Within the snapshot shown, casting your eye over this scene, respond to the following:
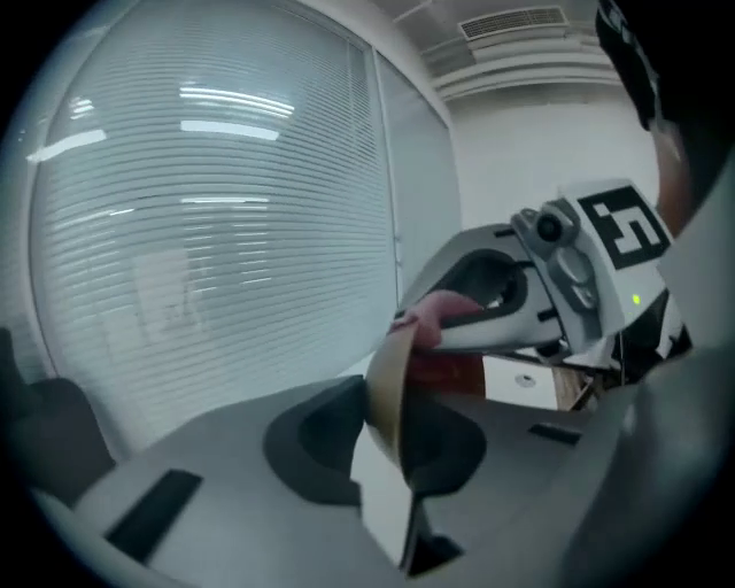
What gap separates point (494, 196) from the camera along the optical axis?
1056 mm

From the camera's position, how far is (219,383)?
302 mm

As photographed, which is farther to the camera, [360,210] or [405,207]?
[405,207]

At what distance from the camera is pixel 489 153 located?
3.188 ft

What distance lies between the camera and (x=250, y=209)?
12.59 inches

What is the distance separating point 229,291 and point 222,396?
257 mm

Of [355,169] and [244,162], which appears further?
[355,169]

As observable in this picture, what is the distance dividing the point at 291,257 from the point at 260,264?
0.078m

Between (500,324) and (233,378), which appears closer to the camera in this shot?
(500,324)

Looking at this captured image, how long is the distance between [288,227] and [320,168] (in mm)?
204

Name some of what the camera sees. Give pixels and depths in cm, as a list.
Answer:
- cloth [443,311]: 11.0 cm

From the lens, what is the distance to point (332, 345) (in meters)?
0.516

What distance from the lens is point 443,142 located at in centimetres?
97.1

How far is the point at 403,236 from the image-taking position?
2.284 ft

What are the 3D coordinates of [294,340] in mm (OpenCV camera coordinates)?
(-194, 126, 430)

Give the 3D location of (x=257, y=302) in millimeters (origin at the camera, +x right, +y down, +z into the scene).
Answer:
(-254, 22, 360)

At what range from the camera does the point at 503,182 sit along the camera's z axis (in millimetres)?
985

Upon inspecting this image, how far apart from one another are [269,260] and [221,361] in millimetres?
259
